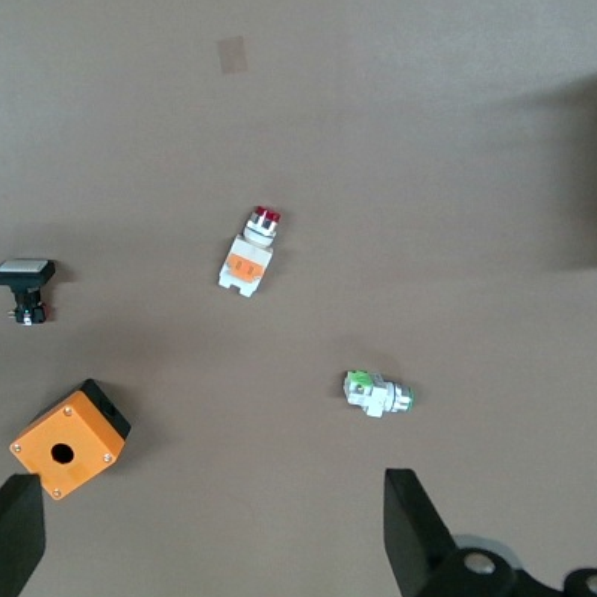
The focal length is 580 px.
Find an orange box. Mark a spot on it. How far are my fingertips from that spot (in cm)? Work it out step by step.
Where the fingertips would meet: at (217, 484), depth ~ 16.4 cm
Orange box: at (75, 439), depth ~ 52.5 cm
Forward = object depth - fingertip depth = 52.5 - 16.4 = 36.1 cm
Right of the fingertips ~ -15.2 cm
Down from the fingertips ~ 9.6 cm
Distance = sqrt(forward**2 + right**2 + down**2) = sqrt(36.1**2 + (-15.2)**2 + 9.6**2) = 40.3 cm
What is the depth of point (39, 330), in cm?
58.2
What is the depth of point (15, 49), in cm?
52.2
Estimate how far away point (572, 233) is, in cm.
54.8
